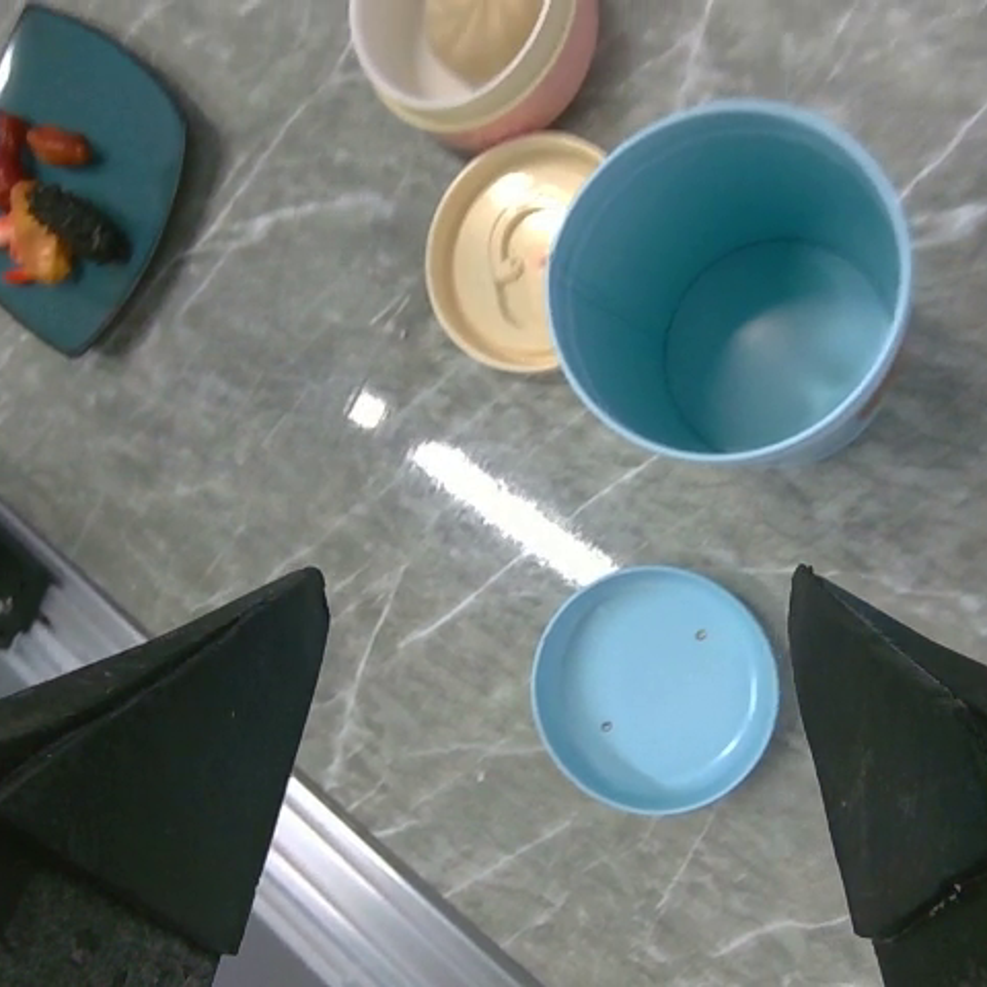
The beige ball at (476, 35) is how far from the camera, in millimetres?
378 millimetres
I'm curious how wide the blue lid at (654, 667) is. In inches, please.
4.4 inches
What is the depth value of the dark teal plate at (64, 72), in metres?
0.513 metres
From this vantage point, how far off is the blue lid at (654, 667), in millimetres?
390 millimetres
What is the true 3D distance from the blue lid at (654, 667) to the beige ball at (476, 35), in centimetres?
31.1 centimetres
